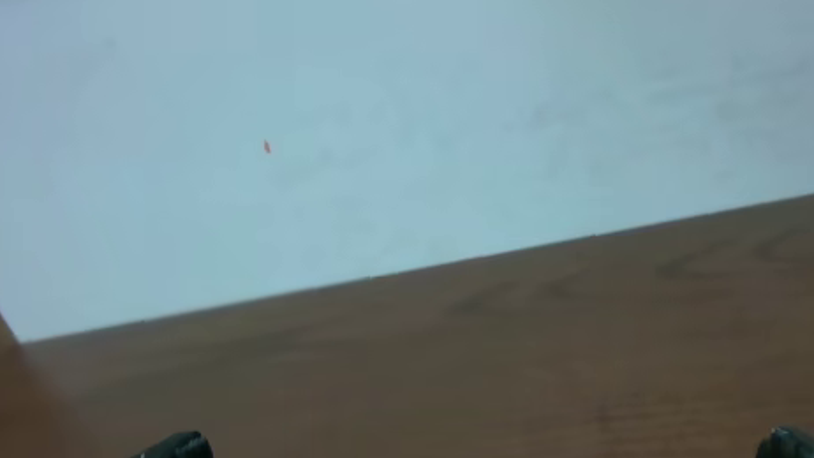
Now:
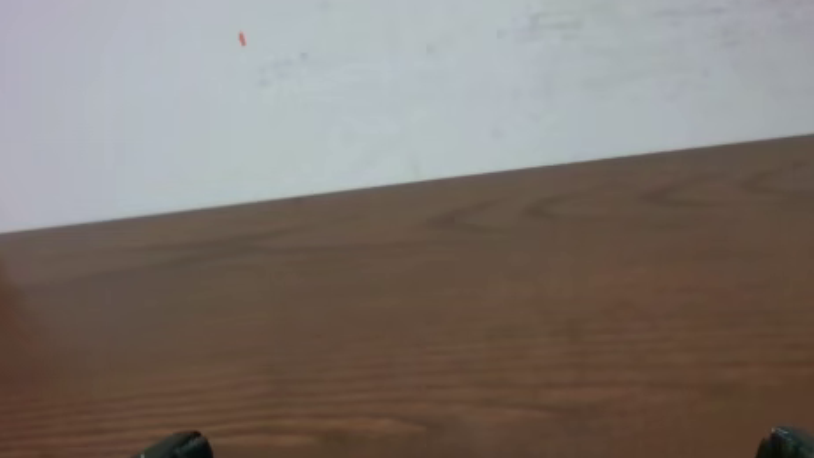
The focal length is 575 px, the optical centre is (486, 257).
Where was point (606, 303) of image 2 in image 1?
[634, 387]
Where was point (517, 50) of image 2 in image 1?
[526, 136]
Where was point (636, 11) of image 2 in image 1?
[637, 94]
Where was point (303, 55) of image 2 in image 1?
[326, 155]
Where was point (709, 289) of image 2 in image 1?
[731, 367]
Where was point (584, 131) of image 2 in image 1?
[595, 205]
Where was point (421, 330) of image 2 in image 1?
[459, 424]
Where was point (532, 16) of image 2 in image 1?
[540, 106]
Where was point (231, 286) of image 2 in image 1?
[270, 385]
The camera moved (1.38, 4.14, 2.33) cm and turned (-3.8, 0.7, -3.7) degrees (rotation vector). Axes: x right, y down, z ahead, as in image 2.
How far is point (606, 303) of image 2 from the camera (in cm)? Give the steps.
Same point in image 1: (634, 387)
Lens distortion: small
Without the rotation = (634, 387) rotated by (3.8, -0.7, 3.7) degrees = (617, 356)
Shift in y = 356 − 303 = 53 px
Pixels from centre = 356 − 257 = 99 px
Depth = (focal length × move down − pixels from centre × move ahead) ÷ shift = (575 × 4.14 − 99 × 2.33) ÷ 53 = (2380.5 − 230.67) ÷ 53 = 2149.83 ÷ 53 = 40.6 cm
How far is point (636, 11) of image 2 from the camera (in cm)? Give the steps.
Same point in image 1: (637, 94)
Lens distortion: small
Without the rotation = (637, 94) rotated by (3.8, -0.7, 3.7) degrees = (644, 63)
Shift in y = 63 − 11 = 52 px
Pixels from centre = 63 − 257 = -194 px
Depth = (focal length × move down − pixels from centre × move ahead) ÷ shift = (575 × 4.14 − (-194) × 2.33) ÷ 52 = (2380.5 − (-452.02)) ÷ 52 = 2832.52 ÷ 52 = 54.5 cm
